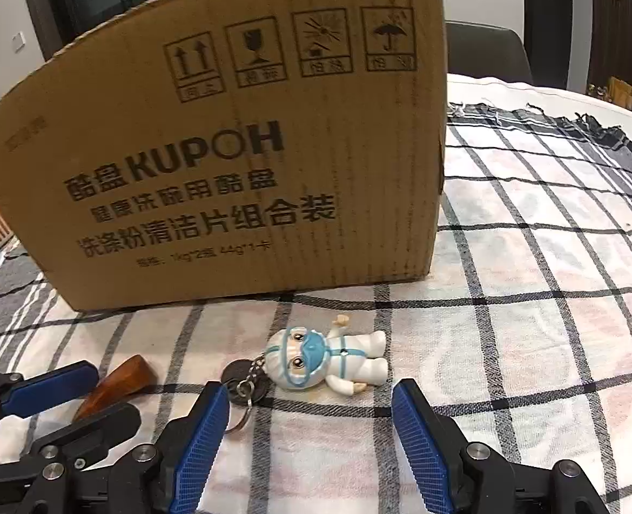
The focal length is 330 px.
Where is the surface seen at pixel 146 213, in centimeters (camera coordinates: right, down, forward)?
(-7.5, -2.2, 13.5)

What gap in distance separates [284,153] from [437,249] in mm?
115

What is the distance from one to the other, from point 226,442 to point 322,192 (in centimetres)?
11.3

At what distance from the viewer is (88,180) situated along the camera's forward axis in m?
0.120

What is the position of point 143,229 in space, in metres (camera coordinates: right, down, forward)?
(-0.080, -0.015, 0.141)

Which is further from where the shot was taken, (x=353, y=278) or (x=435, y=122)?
(x=353, y=278)

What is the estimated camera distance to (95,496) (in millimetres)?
52

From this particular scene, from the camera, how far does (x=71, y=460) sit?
8.0 centimetres

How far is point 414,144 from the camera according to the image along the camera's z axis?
116 mm

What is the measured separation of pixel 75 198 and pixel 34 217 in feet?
0.120

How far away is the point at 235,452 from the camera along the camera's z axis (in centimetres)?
12.0

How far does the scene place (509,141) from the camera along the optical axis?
0.293 meters

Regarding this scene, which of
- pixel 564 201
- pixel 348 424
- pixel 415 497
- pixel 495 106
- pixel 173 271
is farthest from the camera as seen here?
pixel 495 106

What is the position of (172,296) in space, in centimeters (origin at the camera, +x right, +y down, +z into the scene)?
(-8.1, 2.1, 17.6)

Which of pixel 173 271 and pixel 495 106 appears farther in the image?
pixel 495 106

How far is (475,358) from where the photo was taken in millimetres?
137

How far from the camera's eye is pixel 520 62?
51.0 centimetres

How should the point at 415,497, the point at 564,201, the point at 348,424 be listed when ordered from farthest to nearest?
the point at 564,201 → the point at 348,424 → the point at 415,497

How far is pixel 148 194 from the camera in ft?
0.423

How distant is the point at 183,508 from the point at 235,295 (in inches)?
5.23

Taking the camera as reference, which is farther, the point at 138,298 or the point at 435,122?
the point at 138,298

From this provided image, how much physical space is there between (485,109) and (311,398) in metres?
0.410
